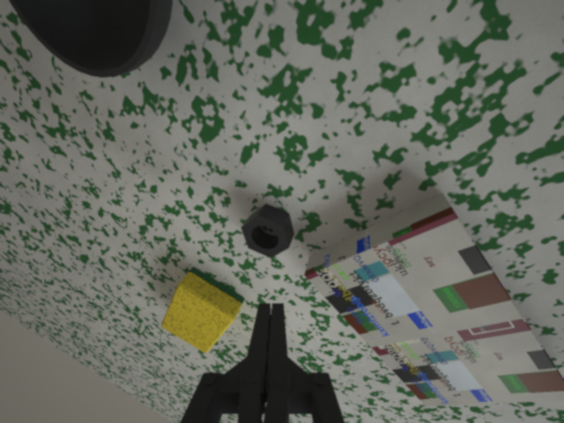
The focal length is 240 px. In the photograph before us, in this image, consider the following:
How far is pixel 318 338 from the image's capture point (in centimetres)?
24.0

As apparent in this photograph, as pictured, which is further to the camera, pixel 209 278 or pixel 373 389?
pixel 373 389

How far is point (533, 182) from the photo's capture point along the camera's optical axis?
124 millimetres

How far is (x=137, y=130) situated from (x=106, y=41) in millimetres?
54

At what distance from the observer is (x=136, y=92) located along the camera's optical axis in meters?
0.159

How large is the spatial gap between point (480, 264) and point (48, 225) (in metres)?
0.396

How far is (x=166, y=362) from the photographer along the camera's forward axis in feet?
1.245

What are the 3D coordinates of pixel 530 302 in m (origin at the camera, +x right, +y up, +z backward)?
(0.162, -0.059, -0.157)

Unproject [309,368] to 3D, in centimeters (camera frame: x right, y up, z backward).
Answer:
(3.1, -17.7, -27.2)

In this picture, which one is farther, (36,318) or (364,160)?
(36,318)

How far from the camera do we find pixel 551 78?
0.103 meters

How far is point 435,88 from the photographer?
11.5 centimetres

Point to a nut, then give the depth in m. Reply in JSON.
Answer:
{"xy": [264, 239], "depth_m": 0.183}

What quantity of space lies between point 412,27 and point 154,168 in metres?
0.183

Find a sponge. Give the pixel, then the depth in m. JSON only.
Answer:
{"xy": [201, 309], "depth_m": 0.226}

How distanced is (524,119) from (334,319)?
0.188 meters

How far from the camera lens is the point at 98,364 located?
481 mm

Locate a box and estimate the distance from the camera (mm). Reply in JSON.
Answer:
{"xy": [435, 310], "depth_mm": 154}

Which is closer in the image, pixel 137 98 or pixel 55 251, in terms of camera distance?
pixel 137 98

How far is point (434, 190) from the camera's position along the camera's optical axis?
0.139 m
